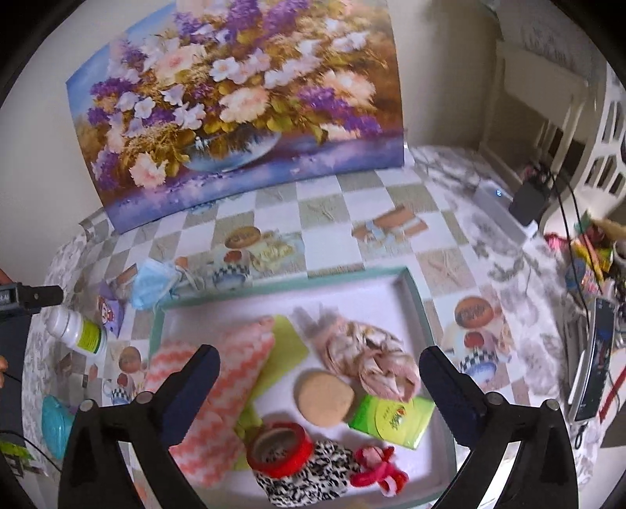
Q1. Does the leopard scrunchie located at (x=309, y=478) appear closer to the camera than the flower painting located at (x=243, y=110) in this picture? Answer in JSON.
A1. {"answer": true}

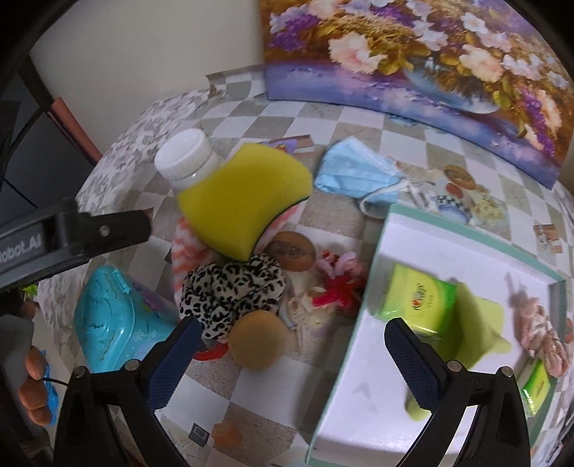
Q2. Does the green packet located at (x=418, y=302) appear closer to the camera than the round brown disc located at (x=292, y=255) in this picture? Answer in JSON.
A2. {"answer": true}

